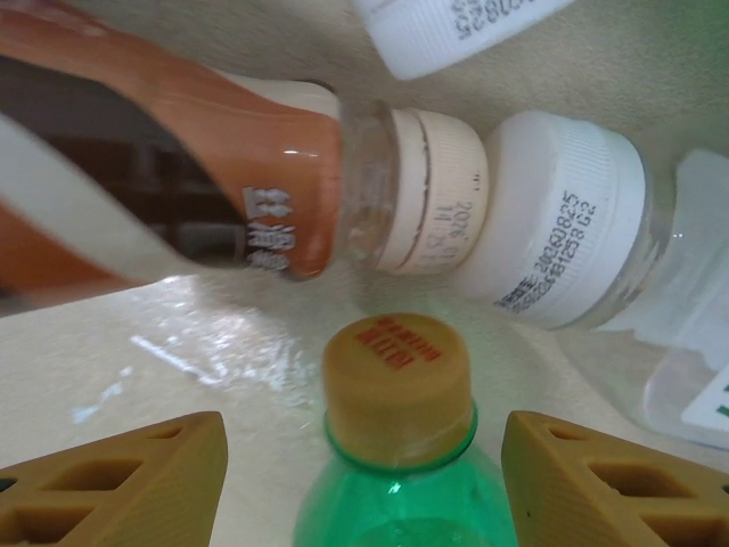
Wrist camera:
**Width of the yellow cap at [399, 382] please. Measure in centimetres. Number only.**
2.7

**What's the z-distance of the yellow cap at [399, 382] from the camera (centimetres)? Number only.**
7.9

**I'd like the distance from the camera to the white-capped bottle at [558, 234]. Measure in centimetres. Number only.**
7.0

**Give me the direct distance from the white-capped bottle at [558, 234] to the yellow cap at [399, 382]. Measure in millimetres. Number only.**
36

